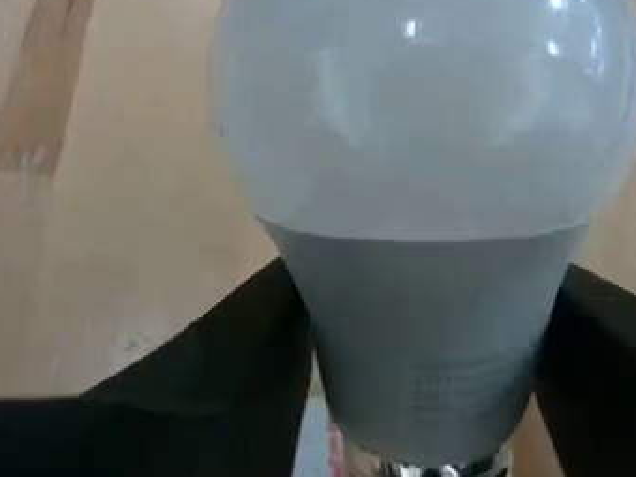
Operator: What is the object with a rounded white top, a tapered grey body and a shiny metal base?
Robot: A light bulb
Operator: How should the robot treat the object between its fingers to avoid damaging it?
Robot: Hold it gently but securely, without squeezing hard or dropping it.
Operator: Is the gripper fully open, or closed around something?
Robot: Closed around something
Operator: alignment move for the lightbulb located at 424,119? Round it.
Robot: 0.00 m to the left / 0.04 m up
